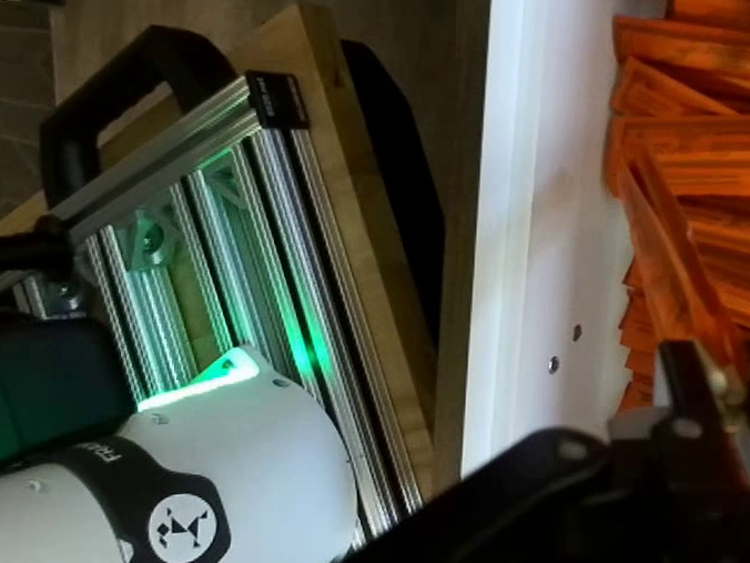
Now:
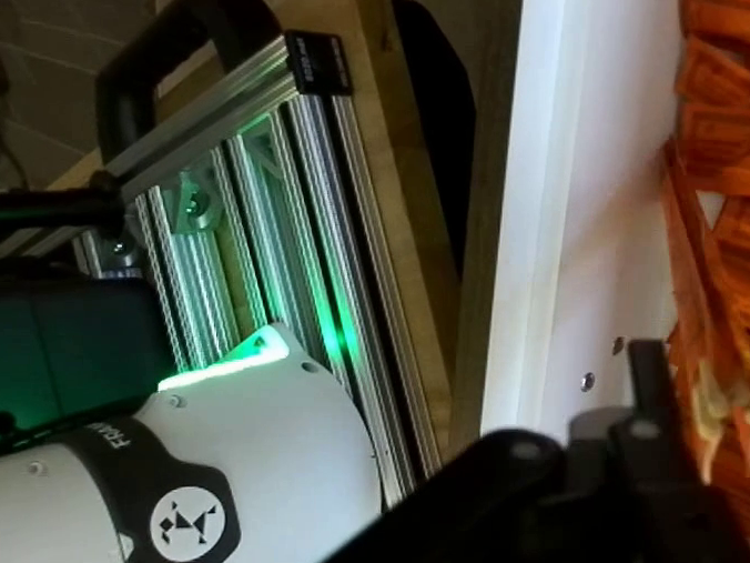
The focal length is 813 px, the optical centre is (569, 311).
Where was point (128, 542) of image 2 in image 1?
[128, 547]
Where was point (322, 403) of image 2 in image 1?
[297, 414]
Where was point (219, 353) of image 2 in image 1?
[178, 383]
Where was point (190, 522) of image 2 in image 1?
[184, 527]
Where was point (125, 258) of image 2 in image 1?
[71, 301]
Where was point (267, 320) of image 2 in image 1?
[234, 343]
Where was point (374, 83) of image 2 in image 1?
[330, 117]
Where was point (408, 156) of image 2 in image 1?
[365, 182]
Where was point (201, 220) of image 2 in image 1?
[155, 256]
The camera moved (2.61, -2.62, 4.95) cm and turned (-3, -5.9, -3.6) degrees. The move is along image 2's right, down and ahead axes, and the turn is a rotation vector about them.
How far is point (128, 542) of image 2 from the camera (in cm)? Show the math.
In image 1: (128, 547)
Lens distortion: small
Without the rotation = (128, 547) rotated by (3, 5.9, 3.6) degrees = (224, 468)
Parallax in x = 224 - 128 = 96 px
Pixels from centre = 224 - 569 = -345 px
Depth = (focal length × move right - pixels from centre × move ahead) / parallax = (813 × 2.61 - (-345) × 4.95) / 96 = (2121.93 - (-1707.75)) / 96 = 3829.68 / 96 = 39.9 cm
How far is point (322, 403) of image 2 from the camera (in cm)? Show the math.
In image 1: (297, 414)
Lens distortion: small
Without the rotation = (297, 414) rotated by (3, 5.9, 3.6) degrees = (384, 355)
Parallax in x = 384 - 322 = 62 px
Pixels from centre = 384 - 569 = -185 px
Depth = (focal length × move right - pixels from centre × move ahead) / parallax = (813 × 2.61 - (-185) × 4.95) / 62 = (2121.93 - (-915.75)) / 62 = 3037.68 / 62 = 49.0 cm
